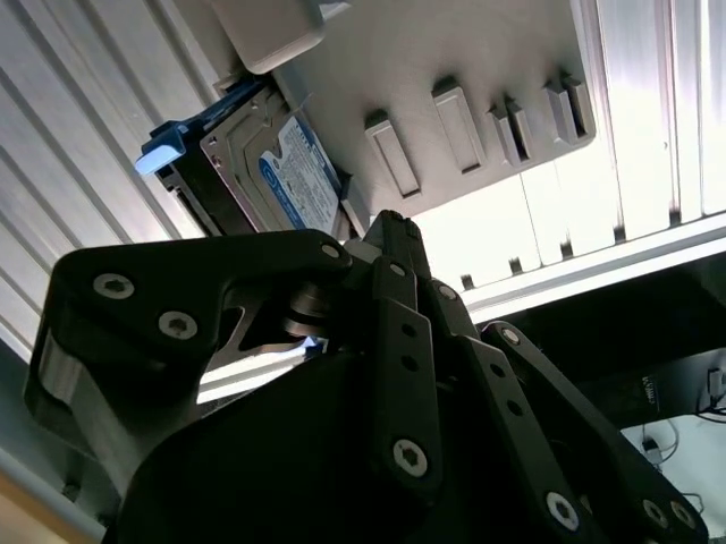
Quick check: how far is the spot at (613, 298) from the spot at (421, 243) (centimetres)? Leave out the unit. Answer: 135.6
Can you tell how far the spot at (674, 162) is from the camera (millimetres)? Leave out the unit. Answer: 309
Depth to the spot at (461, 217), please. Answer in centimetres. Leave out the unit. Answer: 33.5
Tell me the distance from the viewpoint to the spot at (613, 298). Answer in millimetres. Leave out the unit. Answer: 1298
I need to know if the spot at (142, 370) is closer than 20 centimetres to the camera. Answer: Yes.
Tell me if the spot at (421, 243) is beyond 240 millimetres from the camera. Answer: No.
